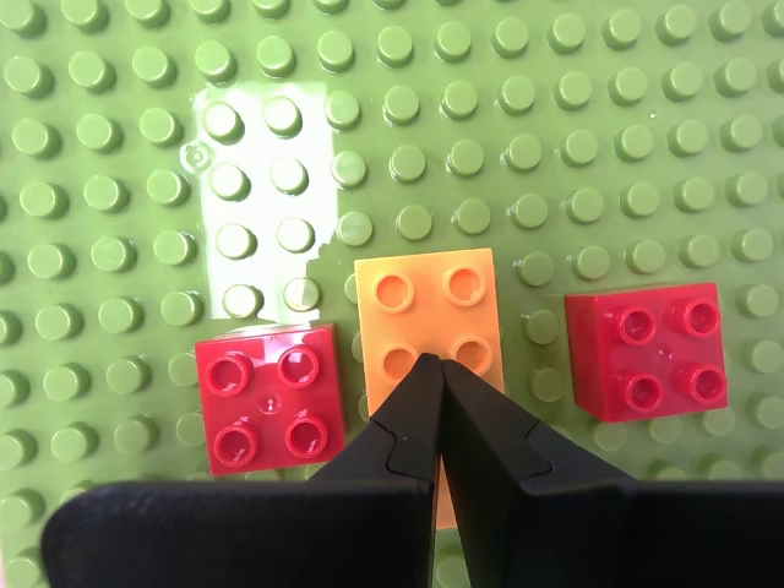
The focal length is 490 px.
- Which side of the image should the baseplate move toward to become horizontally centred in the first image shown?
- left
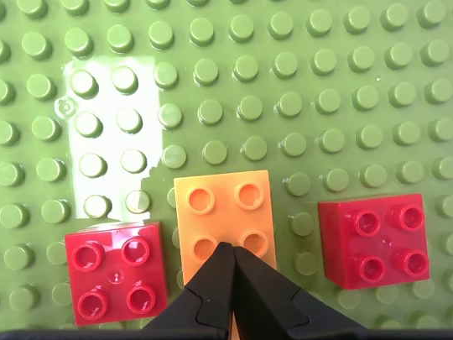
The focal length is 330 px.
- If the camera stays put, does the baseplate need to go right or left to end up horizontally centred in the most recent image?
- left
